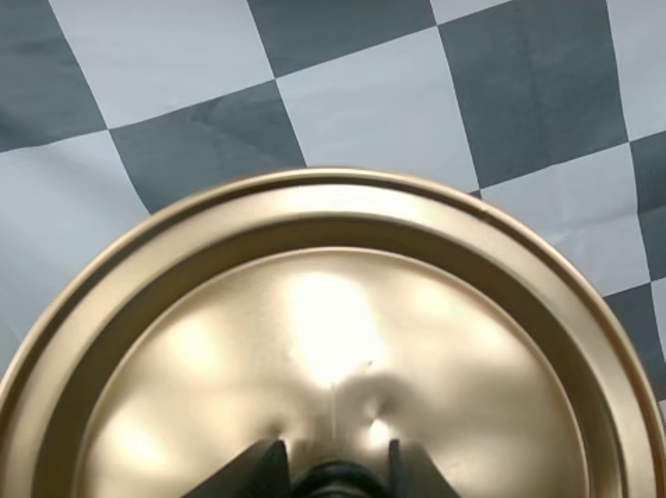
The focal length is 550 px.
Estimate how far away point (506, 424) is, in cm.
15.4
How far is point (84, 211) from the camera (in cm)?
50.9
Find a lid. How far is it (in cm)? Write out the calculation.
Pixel: (337, 311)
Edge pixels: (10, 368), (656, 409)
Size in the image = sqrt((656 - 10)**2 + (409 - 368)**2) = 647 px
Real size ~ 17.1 cm
Distance from the camera = focal length * real size / size in the image = 550 * 17.1 / 647 = 14.5 cm
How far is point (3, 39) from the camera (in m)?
0.457
